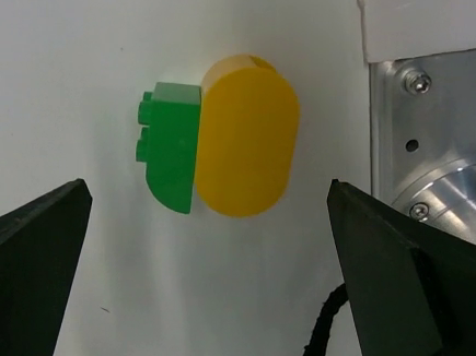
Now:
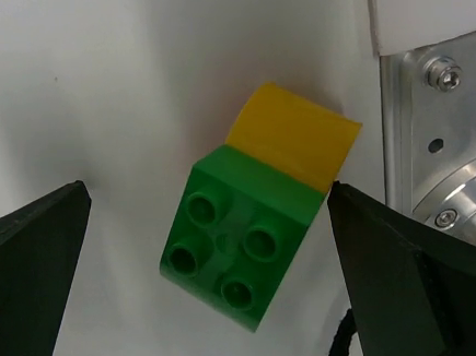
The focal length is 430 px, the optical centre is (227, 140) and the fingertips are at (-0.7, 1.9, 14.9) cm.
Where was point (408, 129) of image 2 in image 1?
[389, 129]
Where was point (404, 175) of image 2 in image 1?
[385, 170]
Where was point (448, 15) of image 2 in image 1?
[422, 37]
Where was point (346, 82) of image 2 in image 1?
[341, 83]
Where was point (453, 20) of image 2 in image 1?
[427, 40]
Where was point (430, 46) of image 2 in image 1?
[408, 59]
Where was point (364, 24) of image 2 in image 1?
[357, 37]
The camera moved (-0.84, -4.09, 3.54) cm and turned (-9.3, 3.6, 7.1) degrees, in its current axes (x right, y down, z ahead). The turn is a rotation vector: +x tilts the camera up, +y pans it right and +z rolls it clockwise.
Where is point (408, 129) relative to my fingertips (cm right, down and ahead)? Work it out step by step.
In image 1: (389, 129)
Lens distortion: small
Without the rotation = (389, 129) rotated by (9.3, -3.6, -7.1) degrees = (355, 41)
Shift in y = 41 - 129 = -88 px
Pixels from centre = 41 - 140 = -99 px
Depth = (focal length · move down - pixels from centre · move ahead) / shift = (430 · (-4.09) - (-99) · 3.54) / (-88) = (-1758.7 - (-350.46)) / (-88) = -1408.24 / (-88) = 16.0 cm
Right of the camera = (x - centre x) · depth / focal length = (408 - 227) · 16.0 / 430 = 6.7 cm
Down from the camera = (y - centre y) · depth / focal length = (129 - 140) · 16.0 / 430 = -0.4 cm
From the fingertips = (right, down, depth) - fingertips = (6.7, -0.4, 16.0) - (-0.7, 1.9, 14.9) = (7.4, -2.3, 1.1) cm
Is that point where the fingertips would close? no
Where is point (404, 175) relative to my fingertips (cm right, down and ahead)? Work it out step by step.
In image 1: (385, 170)
Lens distortion: small
Without the rotation = (385, 170) rotated by (9.3, -3.6, -7.1) degrees = (354, 82)
Shift in y = 82 - 175 = -93 px
Pixels from centre = 82 - 140 = -58 px
Depth = (focal length · move down - pixels from centre · move ahead) / shift = (430 · (-4.09) - (-58) · 3.54) / (-93) = (-1758.7 - (-205.32)) / (-93) = -1553.38 / (-93) = 16.7 cm
Right of the camera = (x - centre x) · depth / focal length = (404 - 227) · 16.7 / 430 = 6.9 cm
Down from the camera = (y - centre y) · depth / focal length = (175 - 140) · 16.7 / 430 = 1.4 cm
From the fingertips = (right, down, depth) - fingertips = (6.9, 1.4, 16.7) - (-0.7, 1.9, 14.9) = (7.6, -0.5, 1.8) cm
Is that point where the fingertips would close? no
